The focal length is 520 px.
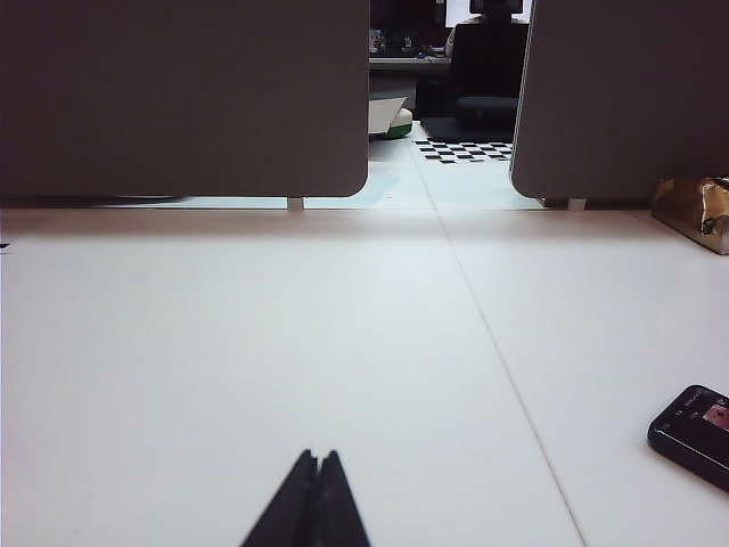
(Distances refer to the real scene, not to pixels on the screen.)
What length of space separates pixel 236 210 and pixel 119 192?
0.503 ft

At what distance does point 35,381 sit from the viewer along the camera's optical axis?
37.9cm

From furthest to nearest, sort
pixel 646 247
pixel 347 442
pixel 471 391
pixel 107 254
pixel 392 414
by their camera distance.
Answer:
pixel 646 247, pixel 107 254, pixel 471 391, pixel 392 414, pixel 347 442

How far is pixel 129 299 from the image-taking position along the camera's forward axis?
0.491 m

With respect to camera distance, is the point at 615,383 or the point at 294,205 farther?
the point at 294,205

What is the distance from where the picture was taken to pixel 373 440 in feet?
1.090

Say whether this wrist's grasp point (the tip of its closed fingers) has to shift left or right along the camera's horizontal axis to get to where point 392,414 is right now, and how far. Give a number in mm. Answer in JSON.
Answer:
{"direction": "right", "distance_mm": 24}

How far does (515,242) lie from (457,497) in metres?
0.401

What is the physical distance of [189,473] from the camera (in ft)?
1.004

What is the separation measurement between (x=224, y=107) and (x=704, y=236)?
607mm

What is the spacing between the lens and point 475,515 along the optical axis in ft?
0.931

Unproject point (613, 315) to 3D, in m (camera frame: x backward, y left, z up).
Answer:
(-0.482, -0.225, -0.040)

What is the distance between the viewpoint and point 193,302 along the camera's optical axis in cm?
48.6

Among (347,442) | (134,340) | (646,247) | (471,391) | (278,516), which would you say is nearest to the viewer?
(278,516)

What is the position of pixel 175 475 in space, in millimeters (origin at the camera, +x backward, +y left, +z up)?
(-304, 114, -119)

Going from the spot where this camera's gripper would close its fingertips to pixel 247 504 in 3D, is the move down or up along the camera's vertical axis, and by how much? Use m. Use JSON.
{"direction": "down", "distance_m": 0.091}

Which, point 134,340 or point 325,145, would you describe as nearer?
point 134,340

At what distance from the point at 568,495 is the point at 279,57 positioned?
546 mm

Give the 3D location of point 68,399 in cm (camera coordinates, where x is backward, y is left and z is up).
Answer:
(-36.1, 21.0, -8.9)

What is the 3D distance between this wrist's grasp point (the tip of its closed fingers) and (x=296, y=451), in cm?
24.1

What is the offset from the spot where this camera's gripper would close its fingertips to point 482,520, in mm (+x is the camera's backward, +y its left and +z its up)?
(-185, -69, -97)

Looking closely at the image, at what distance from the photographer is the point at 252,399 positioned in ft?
1.199

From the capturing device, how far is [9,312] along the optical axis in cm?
46.5

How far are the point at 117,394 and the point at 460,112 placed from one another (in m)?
1.038

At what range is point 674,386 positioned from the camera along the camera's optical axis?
389 millimetres

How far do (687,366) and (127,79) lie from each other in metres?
0.658

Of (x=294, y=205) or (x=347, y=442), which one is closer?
(x=347, y=442)
